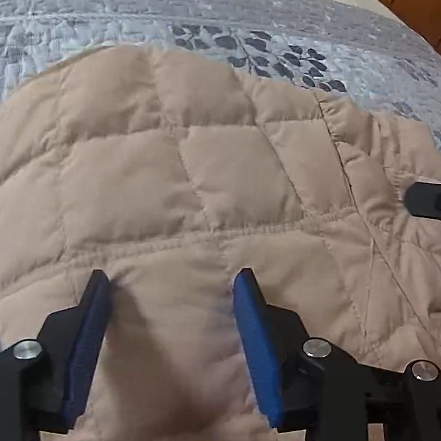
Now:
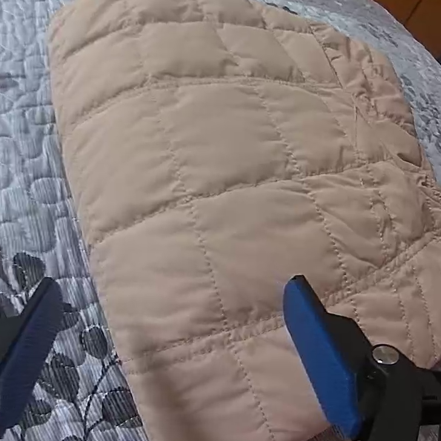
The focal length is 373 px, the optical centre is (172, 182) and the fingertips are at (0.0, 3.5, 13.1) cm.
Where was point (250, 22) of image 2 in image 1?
[232, 117]
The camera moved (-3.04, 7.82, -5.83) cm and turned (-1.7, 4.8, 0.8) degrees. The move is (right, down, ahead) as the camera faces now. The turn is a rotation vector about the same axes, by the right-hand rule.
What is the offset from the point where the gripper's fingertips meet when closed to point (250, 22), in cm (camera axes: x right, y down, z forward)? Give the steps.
In image 1: (232, 117)
Lens distortion: too large to triangulate
Depth: about 23.7 cm
Right of the camera: about 5.4 cm
Down from the camera: about -11.0 cm
Offset = (right, down, depth) - fingertips = (5.4, -11.0, 23.7) - (0.0, 3.5, 13.1) = (5.4, -14.5, 10.6) cm
Between the fingers? no
